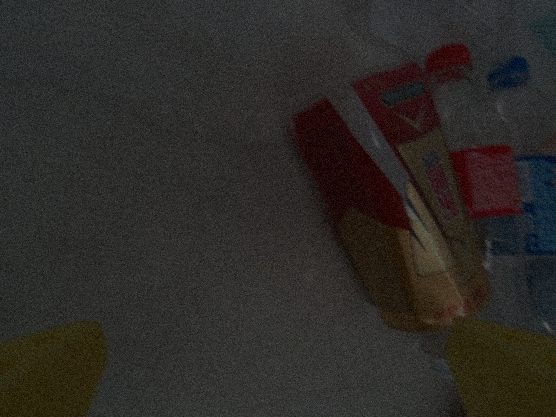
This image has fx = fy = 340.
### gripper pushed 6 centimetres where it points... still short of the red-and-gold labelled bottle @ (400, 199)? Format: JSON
{"answer": true}

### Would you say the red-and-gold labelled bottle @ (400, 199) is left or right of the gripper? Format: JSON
{"answer": "right"}

